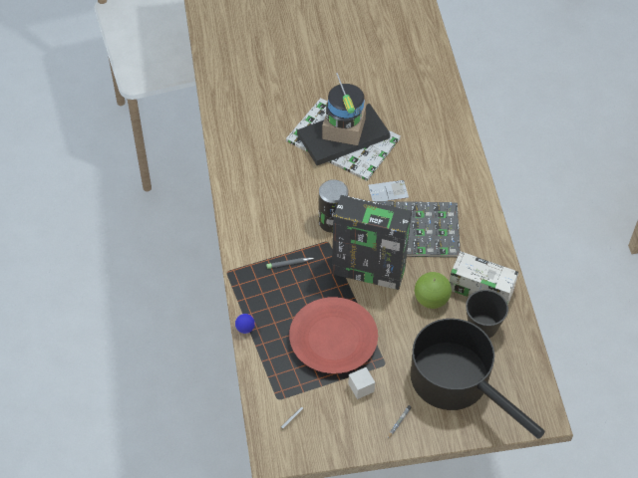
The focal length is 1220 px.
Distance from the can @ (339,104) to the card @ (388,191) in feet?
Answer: 0.8 feet
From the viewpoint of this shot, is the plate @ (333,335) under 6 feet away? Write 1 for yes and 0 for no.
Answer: 0
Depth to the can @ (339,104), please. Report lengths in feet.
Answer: 9.3 feet
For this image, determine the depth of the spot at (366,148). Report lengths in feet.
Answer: 9.7 feet
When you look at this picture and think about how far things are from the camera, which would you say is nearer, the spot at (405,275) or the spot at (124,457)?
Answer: the spot at (405,275)
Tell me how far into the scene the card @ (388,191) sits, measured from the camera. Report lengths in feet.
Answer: 9.5 feet
